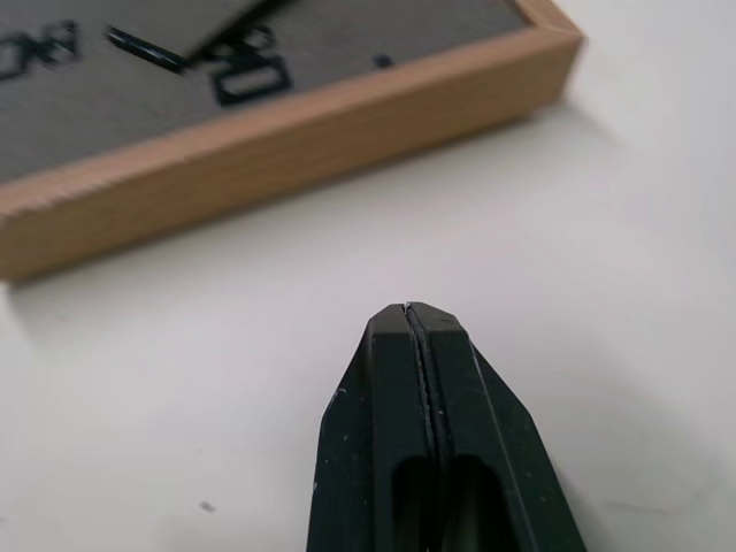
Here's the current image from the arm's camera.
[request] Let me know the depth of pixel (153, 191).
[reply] 11.2 centimeters
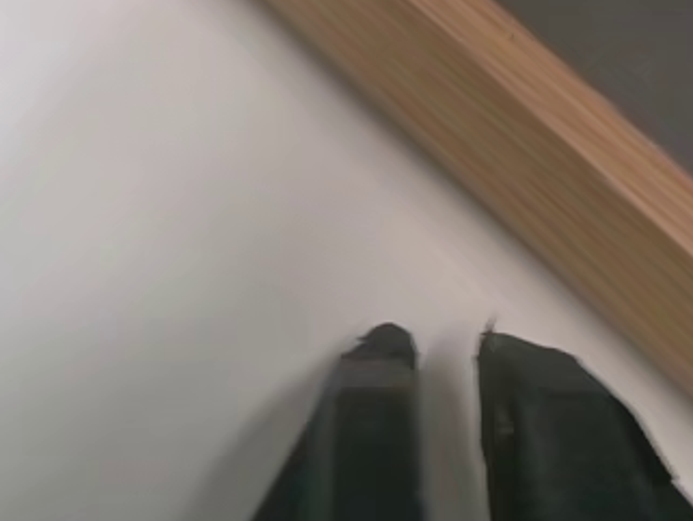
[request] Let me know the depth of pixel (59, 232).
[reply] 10.5 centimeters
